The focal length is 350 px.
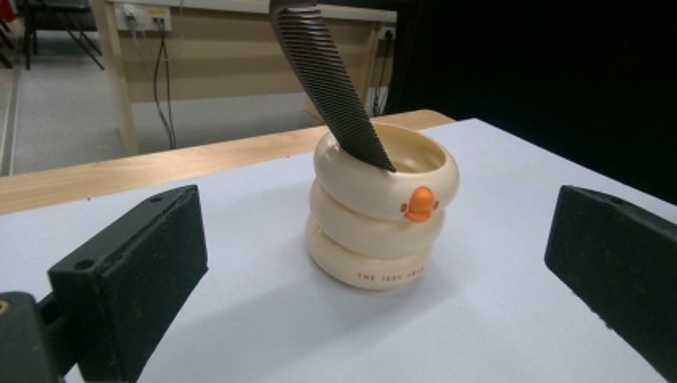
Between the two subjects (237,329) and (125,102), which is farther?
(125,102)

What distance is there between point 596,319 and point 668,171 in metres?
0.969

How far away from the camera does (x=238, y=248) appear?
0.281m

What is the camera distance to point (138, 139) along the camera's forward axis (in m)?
1.686

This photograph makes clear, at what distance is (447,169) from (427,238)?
0.163 ft

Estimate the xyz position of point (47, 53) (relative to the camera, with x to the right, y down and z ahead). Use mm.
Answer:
(-2374, -1128, 2803)

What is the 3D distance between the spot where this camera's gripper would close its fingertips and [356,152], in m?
0.107

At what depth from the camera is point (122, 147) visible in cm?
172.2

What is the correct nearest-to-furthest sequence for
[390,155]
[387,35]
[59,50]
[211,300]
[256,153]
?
[211,300] < [390,155] < [256,153] < [387,35] < [59,50]

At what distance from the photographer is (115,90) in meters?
1.427

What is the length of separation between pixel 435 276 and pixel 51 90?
2826 millimetres

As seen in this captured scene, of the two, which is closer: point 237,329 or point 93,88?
point 237,329

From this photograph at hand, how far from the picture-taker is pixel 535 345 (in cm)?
24.3

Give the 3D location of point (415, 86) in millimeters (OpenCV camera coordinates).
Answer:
(342, -464, 1530)

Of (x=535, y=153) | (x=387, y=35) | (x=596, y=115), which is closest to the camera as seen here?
(x=535, y=153)

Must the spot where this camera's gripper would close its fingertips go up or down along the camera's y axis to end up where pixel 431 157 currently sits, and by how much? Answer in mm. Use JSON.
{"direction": "up", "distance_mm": 34}

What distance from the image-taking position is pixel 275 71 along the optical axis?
162.6 cm

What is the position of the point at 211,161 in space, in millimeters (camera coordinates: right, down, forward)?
(-153, -36, 418)

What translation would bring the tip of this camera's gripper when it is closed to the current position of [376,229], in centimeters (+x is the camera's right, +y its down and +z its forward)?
(1.5, 1.7, 11.2)

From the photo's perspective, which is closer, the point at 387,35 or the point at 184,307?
the point at 184,307

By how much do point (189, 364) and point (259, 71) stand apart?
1.551 meters

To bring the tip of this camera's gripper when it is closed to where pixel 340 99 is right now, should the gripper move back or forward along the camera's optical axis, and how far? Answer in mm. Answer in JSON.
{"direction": "forward", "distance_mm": 67}

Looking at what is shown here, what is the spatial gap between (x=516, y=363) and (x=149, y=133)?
1.903 m

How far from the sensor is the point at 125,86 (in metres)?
1.316

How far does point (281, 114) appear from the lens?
7.556 feet

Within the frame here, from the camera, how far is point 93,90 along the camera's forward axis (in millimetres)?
2295

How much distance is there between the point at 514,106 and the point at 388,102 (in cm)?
58.7
